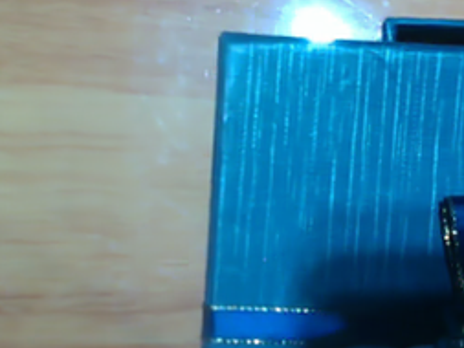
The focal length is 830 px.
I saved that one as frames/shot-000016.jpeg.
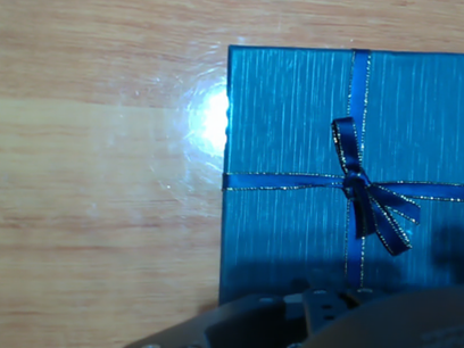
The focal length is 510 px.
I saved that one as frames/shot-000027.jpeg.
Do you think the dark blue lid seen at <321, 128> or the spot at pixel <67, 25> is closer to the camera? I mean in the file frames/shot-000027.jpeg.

dark blue lid seen at <321, 128>

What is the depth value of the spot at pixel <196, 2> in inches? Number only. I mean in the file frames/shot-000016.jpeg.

13.4

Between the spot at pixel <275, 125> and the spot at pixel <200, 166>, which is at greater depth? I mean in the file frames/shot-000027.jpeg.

spot at pixel <200, 166>

